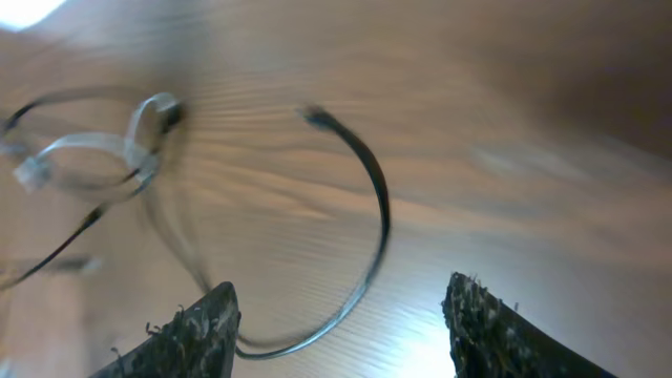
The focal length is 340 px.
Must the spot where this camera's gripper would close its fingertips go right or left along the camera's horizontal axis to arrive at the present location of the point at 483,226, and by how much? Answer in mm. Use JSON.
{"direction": "right", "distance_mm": 84}

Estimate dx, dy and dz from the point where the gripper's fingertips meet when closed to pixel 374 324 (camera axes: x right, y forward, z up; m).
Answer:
(0.028, 0.132, -0.057)

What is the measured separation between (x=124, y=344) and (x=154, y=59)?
1.220 feet

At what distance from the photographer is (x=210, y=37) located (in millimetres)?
349

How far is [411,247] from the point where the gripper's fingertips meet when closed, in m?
0.128

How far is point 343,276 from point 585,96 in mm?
176

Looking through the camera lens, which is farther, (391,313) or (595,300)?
(391,313)

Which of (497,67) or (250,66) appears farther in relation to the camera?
(250,66)

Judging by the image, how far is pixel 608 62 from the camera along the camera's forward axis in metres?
0.158

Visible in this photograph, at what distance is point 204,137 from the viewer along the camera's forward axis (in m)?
0.350

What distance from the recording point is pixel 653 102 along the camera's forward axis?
148mm

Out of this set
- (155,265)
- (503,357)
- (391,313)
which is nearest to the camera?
(503,357)

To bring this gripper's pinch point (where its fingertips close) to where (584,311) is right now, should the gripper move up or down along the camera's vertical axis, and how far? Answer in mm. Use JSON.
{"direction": "down", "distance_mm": 24}

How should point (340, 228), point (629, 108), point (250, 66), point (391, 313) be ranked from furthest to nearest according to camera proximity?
point (250, 66) → point (340, 228) → point (391, 313) → point (629, 108)

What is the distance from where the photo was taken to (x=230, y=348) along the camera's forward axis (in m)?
0.091

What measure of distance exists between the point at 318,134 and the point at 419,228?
104mm

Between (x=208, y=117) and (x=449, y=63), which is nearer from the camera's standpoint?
(x=449, y=63)

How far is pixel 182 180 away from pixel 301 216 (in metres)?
0.178

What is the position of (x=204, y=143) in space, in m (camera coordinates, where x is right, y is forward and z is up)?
(-0.132, 0.350, 0.045)

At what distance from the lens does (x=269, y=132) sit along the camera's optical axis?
0.293 metres

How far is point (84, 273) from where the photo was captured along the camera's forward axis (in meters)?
0.534

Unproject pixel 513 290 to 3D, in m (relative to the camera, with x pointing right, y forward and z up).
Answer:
(0.095, 0.178, -0.054)

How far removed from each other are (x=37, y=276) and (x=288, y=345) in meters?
0.697

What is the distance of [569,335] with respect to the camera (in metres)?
0.163

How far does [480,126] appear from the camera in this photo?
19.1 cm

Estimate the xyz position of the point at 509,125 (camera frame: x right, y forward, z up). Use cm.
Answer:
(9.5, 18.2, 3.3)

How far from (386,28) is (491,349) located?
0.214 meters
